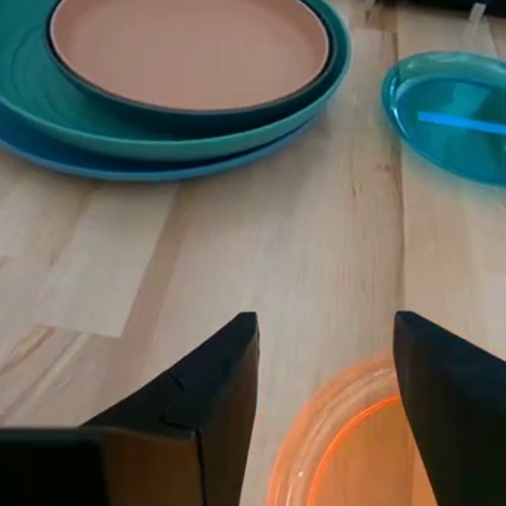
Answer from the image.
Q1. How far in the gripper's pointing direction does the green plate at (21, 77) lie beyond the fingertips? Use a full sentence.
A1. For the fingertips to be even with the green plate at (21, 77), the arm must advance 23.3 centimeters.

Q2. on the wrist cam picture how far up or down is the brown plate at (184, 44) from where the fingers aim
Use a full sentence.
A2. In the wrist camera image, the vertical offset of the brown plate at (184, 44) from the gripper's pointing line is 7.2 centimeters up.

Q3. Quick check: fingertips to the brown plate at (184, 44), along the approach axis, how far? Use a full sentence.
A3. Projected onto the approach axis, the distance from the fingertips to the brown plate at (184, 44) comes to 27.4 centimeters.

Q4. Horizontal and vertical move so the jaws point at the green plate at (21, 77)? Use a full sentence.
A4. Aiming the tool tip at the green plate at (21, 77) without moving forward requires 18.5 centimeters left and 5.2 centimeters up.

